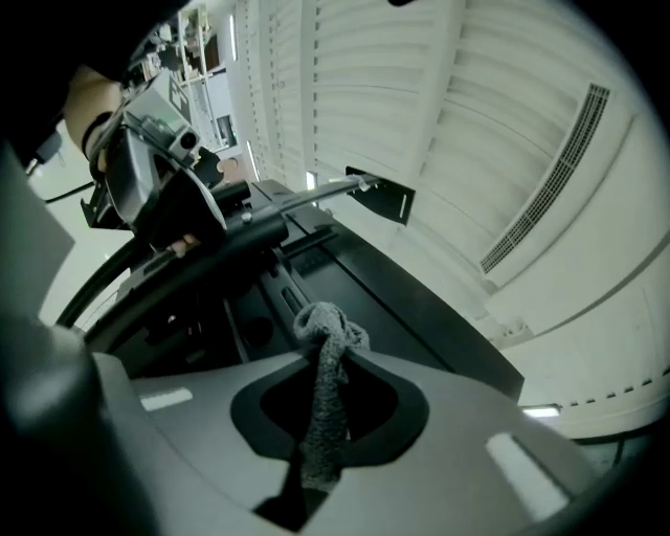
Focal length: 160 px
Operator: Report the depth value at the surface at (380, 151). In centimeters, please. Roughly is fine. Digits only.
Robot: 139
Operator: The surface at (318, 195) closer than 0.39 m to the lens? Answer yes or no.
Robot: yes
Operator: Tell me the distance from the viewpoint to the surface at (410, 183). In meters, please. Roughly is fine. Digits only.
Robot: 1.27
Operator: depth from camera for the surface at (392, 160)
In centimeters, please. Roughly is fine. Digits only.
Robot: 135
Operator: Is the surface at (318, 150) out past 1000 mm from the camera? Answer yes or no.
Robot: yes
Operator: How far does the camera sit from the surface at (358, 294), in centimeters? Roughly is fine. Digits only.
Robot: 27
